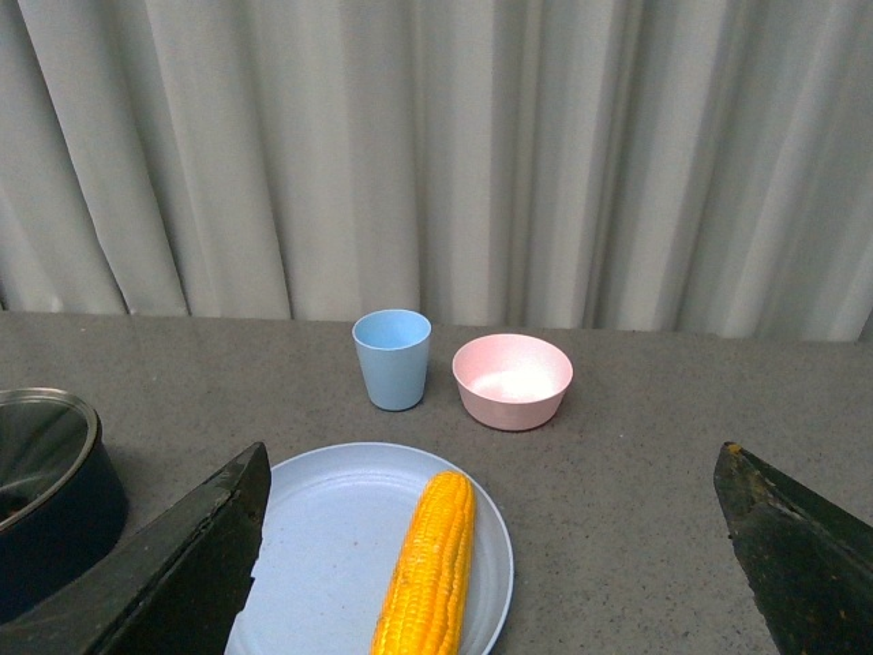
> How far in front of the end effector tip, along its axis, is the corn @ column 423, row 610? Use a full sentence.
Depth-wise, along the approach, the corn @ column 423, row 610 lies in front of the fingers by 0.116 m.
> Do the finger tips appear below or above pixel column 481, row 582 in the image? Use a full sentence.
The finger tips appear above pixel column 481, row 582 in the image.
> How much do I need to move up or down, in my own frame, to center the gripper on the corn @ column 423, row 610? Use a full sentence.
In the tool frame, the up-or-down offset from the tool line to the corn @ column 423, row 610 is 0.227 m down.
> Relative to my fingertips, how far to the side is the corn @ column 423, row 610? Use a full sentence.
Taken left-right from the claw, the corn @ column 423, row 610 is located 0.016 m left.
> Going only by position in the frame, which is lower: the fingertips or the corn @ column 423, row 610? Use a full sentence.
The corn @ column 423, row 610 is lower in the frame.
